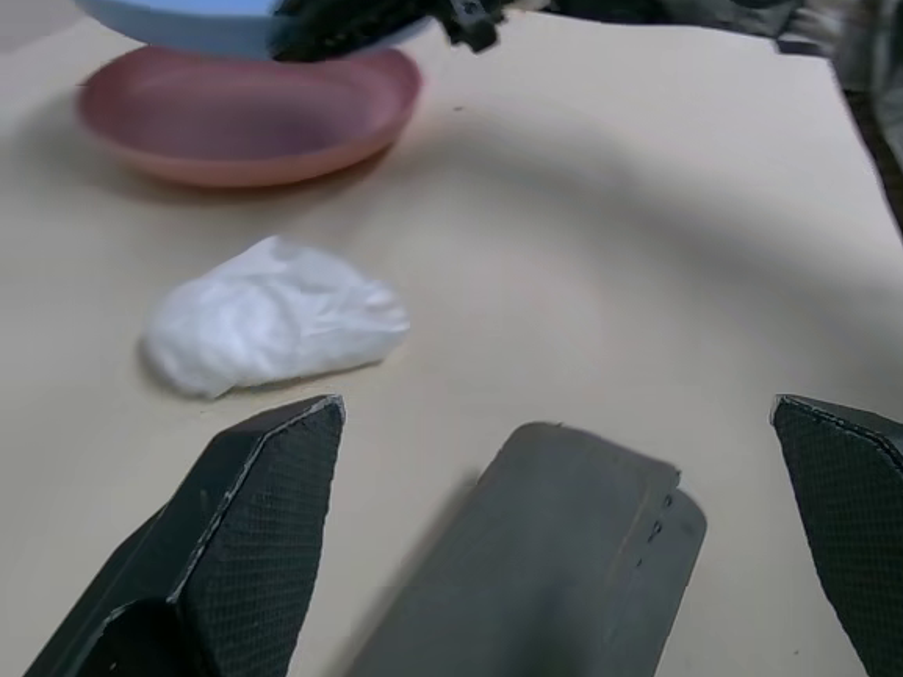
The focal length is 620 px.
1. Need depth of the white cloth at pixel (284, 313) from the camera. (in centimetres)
22.8 centimeters.
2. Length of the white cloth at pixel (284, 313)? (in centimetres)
9.3 centimeters.
